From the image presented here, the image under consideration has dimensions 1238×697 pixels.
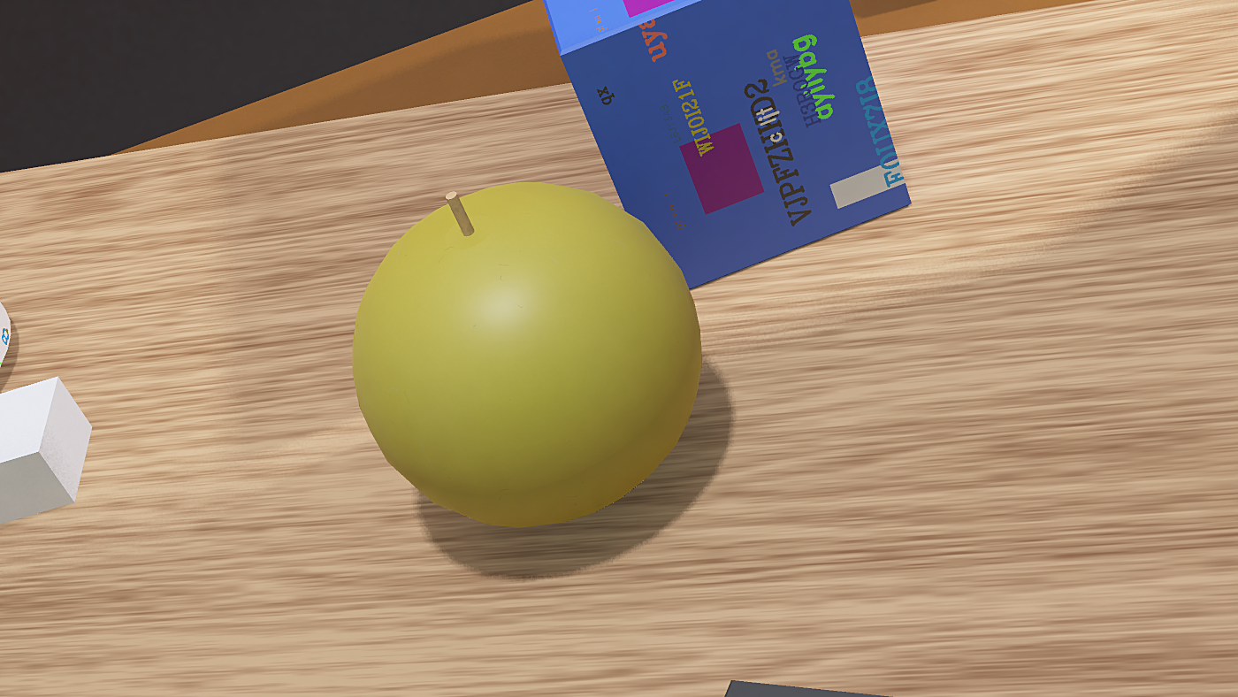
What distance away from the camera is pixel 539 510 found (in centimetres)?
44.4

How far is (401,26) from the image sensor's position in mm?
2091

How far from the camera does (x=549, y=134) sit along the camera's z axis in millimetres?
595

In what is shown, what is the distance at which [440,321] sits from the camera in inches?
16.95

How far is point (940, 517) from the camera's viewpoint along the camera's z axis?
43.6cm

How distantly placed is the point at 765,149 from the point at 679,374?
7.9 cm

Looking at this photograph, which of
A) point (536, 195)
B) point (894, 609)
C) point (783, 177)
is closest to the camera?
point (894, 609)

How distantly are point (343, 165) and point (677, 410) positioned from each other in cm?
20.7

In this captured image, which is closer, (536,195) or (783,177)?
(536,195)

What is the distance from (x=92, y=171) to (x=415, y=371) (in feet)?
0.900

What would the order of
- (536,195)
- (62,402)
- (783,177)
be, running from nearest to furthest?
(536,195) → (783,177) → (62,402)

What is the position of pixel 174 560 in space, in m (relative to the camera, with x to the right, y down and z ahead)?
(-0.108, 0.051, 0.508)

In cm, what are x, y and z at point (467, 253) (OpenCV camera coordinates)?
(-3.2, -2.0, 43.7)

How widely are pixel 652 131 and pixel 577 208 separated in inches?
2.05

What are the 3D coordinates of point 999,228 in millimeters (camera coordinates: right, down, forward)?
(91, -29, 499)

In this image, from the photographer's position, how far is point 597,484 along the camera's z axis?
1.449 ft

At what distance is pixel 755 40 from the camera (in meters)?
0.481

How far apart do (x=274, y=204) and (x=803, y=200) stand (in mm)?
181

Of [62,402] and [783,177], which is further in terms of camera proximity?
[62,402]

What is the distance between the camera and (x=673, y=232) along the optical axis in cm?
50.9

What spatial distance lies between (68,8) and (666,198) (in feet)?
6.617

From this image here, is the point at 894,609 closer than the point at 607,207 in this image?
Yes

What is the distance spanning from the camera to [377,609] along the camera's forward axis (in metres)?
0.471
